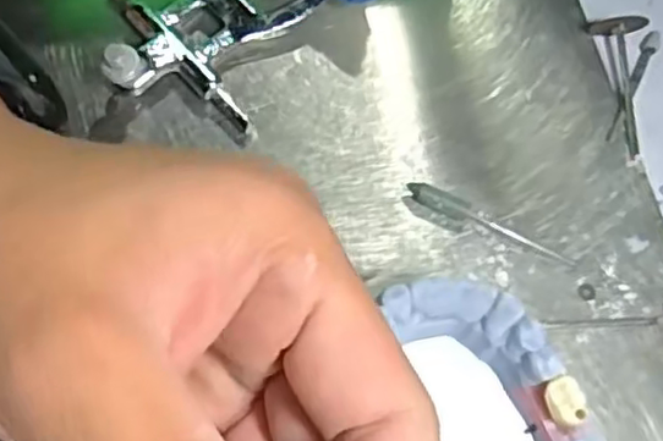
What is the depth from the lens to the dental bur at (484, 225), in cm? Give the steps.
Opposite edges: (404, 192), (570, 265)
Actual size parallel to the image plane ~ 5.4 cm
Size in pixels = sqrt((570 - 404)**2 + (265 - 192)**2) = 181 px
Focal length ~ 780 px
Depth = focal length * actual size / size in pixels = 780 * 5.4 / 181 = 23.3 cm
